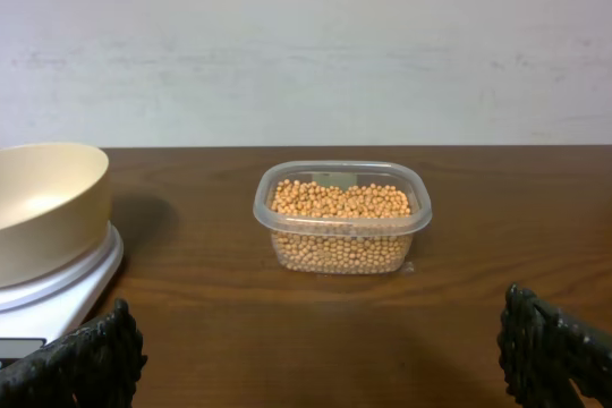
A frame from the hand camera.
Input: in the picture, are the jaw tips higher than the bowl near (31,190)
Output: no
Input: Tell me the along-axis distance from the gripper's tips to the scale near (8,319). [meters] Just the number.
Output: 0.146
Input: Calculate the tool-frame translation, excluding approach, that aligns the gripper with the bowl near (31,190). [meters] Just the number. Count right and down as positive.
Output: -0.288, 0.074
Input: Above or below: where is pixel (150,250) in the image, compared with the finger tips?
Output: above
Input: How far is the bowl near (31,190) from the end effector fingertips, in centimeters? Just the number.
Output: 40.2
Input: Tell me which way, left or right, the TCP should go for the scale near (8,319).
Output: left
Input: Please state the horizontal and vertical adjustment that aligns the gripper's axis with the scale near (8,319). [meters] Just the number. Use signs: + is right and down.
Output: -0.235, 0.129
